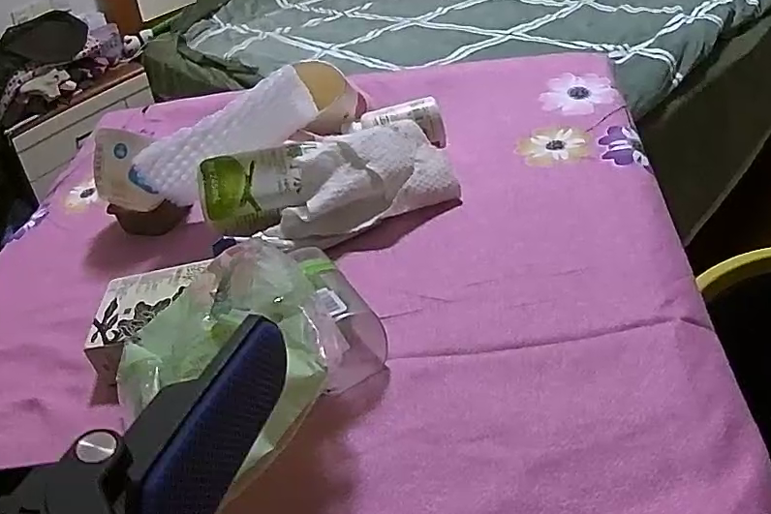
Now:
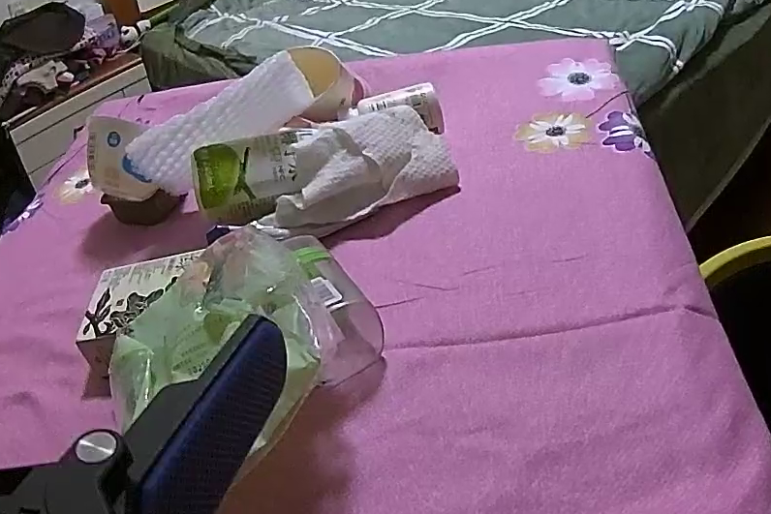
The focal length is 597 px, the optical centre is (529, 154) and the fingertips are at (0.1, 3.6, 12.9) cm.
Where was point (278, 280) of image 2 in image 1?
[285, 291]
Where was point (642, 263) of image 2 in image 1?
[640, 276]
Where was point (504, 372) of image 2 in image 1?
[505, 381]
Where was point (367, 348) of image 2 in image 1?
[372, 358]
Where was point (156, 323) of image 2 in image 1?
[164, 332]
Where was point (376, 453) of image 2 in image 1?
[380, 459]
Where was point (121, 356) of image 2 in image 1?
[129, 364]
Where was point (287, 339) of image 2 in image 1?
[290, 345]
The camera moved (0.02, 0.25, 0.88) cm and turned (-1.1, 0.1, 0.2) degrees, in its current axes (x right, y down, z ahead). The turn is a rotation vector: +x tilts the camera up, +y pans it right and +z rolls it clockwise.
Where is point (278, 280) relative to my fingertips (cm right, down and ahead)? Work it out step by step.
Same point in image 1: (285, 291)
Lens distortion: too large to triangulate
Estimated depth ≈ 26.0 cm
Right of the camera ≈ -11.9 cm
Down from the camera ≈ 5.9 cm
Offset = (right, down, depth) - fingertips = (-11.9, 5.9, 26.0) - (0.1, 3.6, 12.9) = (-12.0, 2.3, 13.1) cm
Between the fingers? no
